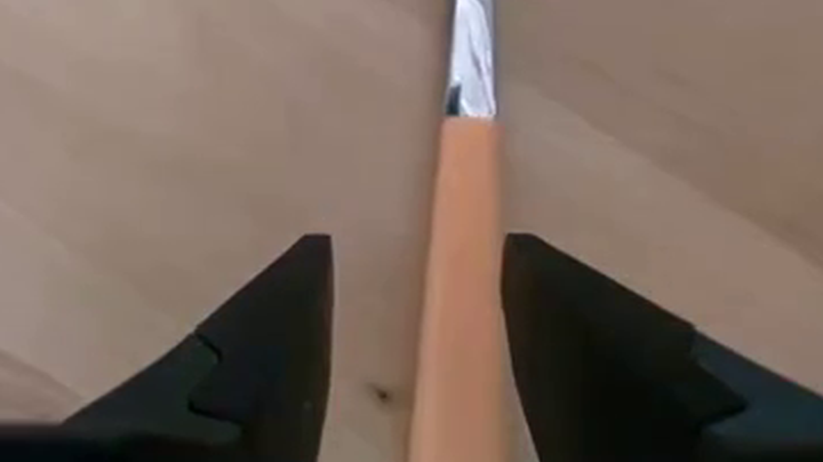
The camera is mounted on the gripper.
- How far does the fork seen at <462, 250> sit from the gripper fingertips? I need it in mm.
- About 28 mm.
